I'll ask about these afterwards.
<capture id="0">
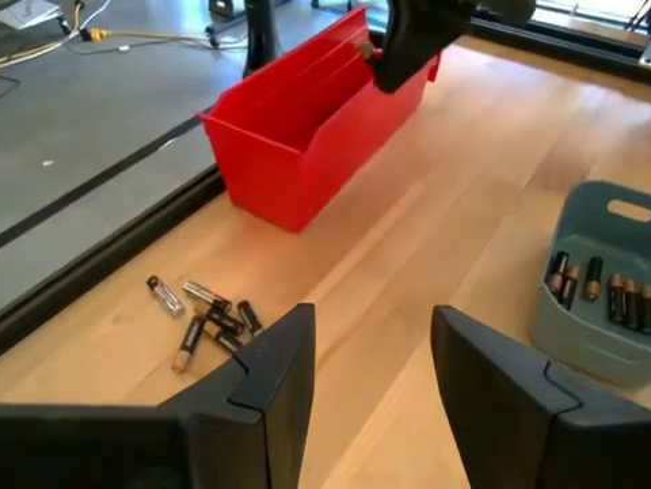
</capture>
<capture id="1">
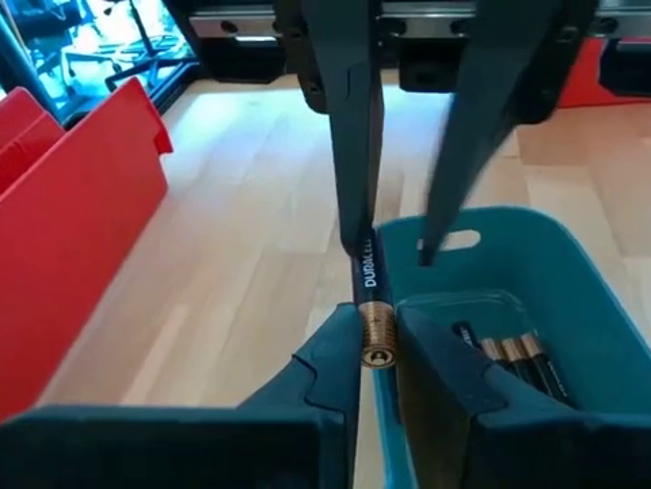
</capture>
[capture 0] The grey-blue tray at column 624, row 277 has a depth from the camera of 35.9 cm.
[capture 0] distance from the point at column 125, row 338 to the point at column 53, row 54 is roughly 294.0 cm
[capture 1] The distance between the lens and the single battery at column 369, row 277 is 10.7 cm.
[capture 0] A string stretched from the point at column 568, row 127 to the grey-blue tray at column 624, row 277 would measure 23.3 cm.
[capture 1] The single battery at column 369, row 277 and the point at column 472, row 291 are 17.0 cm apart.
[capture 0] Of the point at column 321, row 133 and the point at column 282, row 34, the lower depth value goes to the point at column 321, row 133.
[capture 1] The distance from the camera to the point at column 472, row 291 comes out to 25.8 cm.
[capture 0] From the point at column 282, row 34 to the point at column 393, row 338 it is 285.7 cm.
